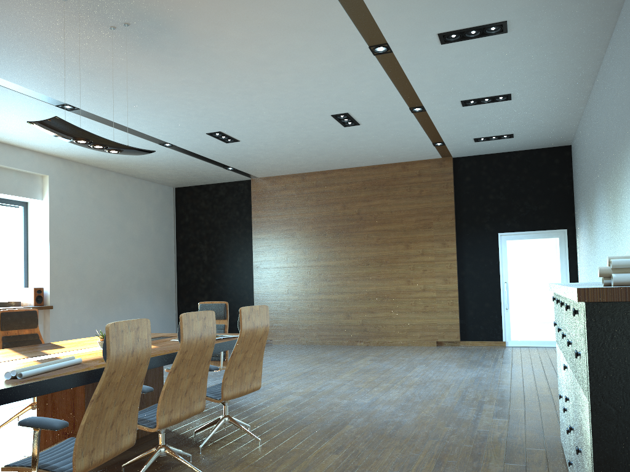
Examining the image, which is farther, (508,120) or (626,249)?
(508,120)

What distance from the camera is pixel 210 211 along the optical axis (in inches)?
501

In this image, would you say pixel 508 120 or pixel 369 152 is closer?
pixel 508 120

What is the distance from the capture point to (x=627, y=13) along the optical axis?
477 centimetres

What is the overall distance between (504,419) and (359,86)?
419cm

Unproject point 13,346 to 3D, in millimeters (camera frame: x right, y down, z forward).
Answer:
(-2985, 845, 5403)

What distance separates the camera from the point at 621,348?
210cm

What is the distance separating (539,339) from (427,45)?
21.6ft

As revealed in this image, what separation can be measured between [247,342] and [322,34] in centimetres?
307

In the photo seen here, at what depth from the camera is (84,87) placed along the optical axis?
6.50 metres

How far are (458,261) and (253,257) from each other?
14.6 ft

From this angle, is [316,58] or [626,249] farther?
[316,58]

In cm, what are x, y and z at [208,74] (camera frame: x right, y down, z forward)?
(-122, -213, 620)

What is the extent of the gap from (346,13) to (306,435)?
3.75 meters

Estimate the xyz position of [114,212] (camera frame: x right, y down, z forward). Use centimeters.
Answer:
(-410, -100, 1113)

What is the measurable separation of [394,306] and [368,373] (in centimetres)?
345

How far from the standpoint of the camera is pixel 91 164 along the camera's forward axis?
1043 cm

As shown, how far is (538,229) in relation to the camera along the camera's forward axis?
33.4 ft

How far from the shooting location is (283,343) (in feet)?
38.8

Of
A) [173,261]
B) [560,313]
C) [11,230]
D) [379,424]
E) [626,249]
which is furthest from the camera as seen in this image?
[173,261]

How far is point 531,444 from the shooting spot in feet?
13.8

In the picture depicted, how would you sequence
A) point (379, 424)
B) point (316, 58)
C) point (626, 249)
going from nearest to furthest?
point (379, 424), point (626, 249), point (316, 58)

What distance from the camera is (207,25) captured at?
5058mm
